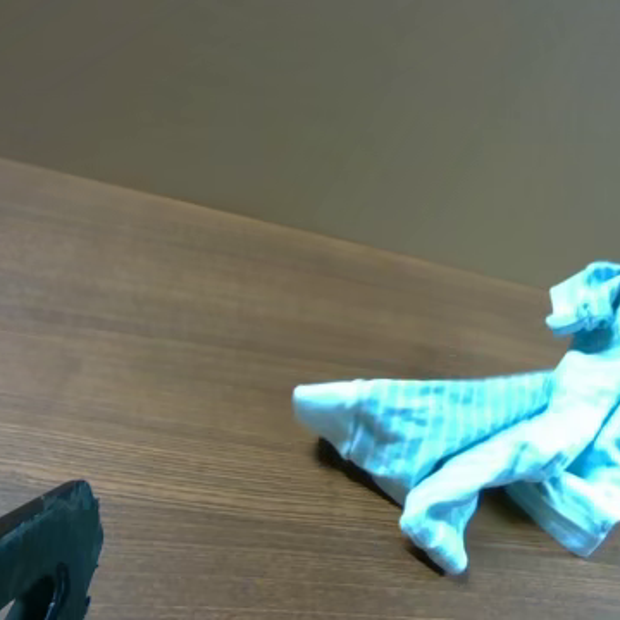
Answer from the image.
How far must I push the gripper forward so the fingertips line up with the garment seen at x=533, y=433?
18.8cm

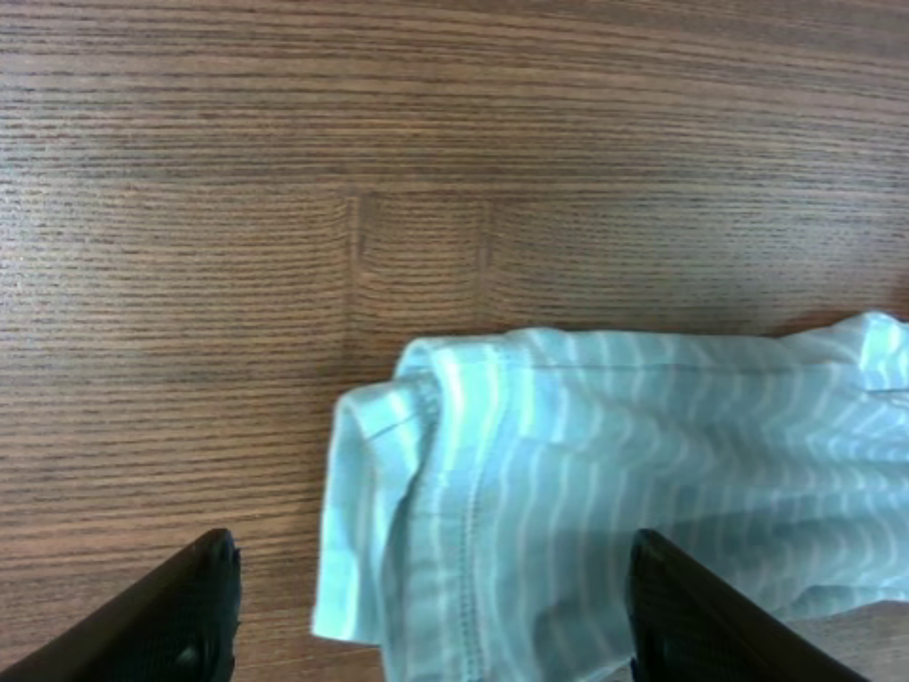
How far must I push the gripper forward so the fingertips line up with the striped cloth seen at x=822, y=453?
9.9cm

